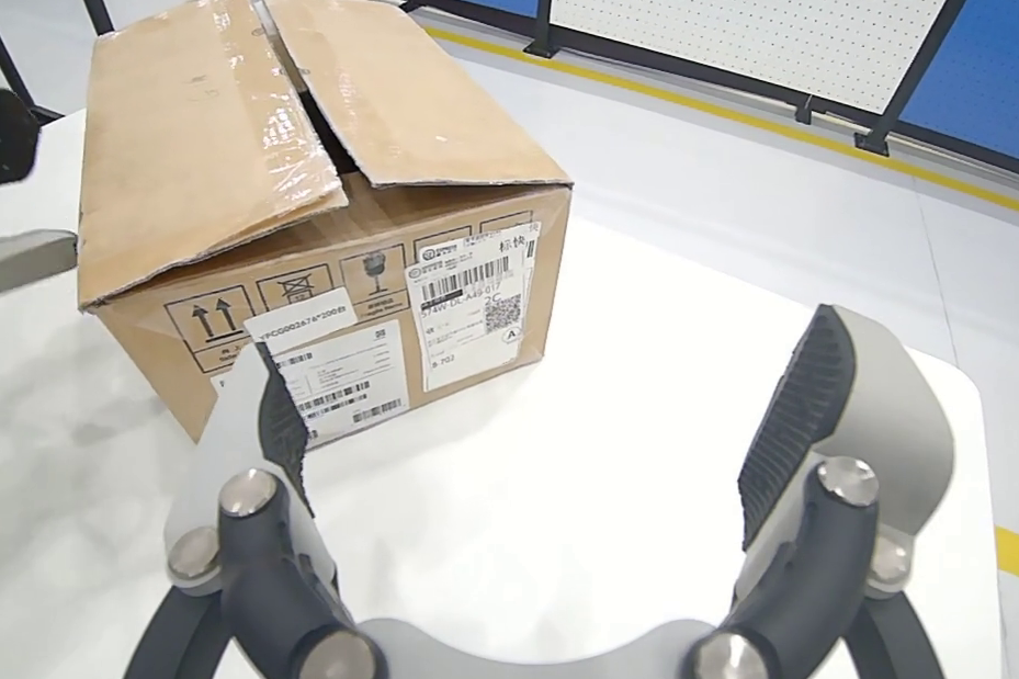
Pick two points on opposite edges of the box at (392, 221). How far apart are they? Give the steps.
True span ≈ 24.8 cm
Edges: (82, 201), (564, 233)
Span in the image = √((564 - 82)² + (233 - 201)²) = 483 px
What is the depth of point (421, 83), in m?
0.36
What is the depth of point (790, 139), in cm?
205.6
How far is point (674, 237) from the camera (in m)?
1.55
